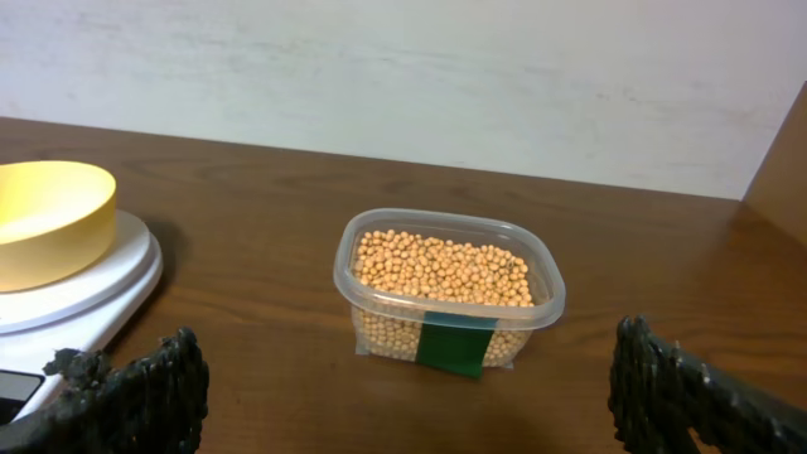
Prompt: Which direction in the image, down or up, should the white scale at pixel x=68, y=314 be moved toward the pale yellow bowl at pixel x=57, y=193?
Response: up

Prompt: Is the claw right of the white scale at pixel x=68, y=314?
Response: yes

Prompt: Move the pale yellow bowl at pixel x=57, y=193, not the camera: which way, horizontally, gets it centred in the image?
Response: right

